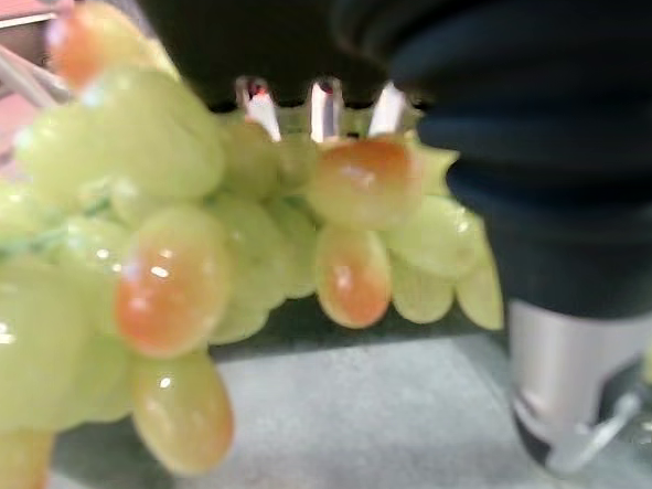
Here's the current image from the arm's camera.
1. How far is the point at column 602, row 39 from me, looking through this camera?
around 41 mm
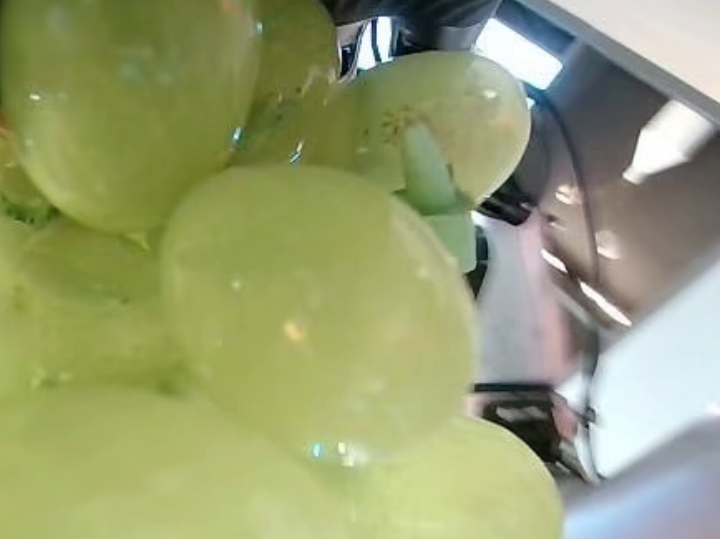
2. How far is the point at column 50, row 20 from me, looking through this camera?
around 62 mm
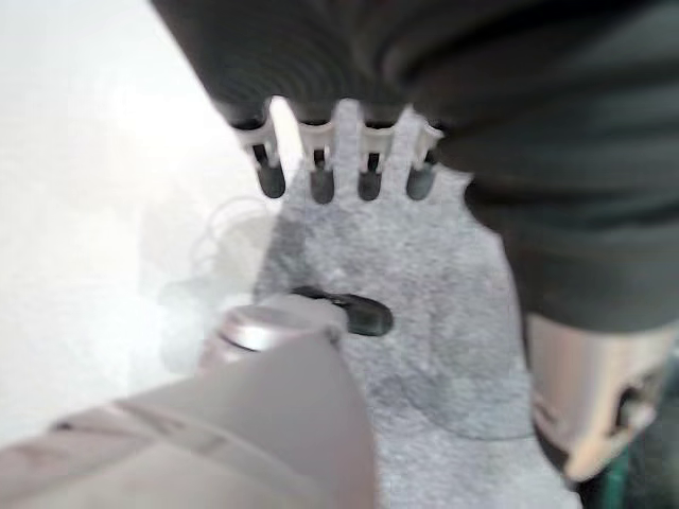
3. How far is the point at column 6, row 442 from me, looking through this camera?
around 604 mm
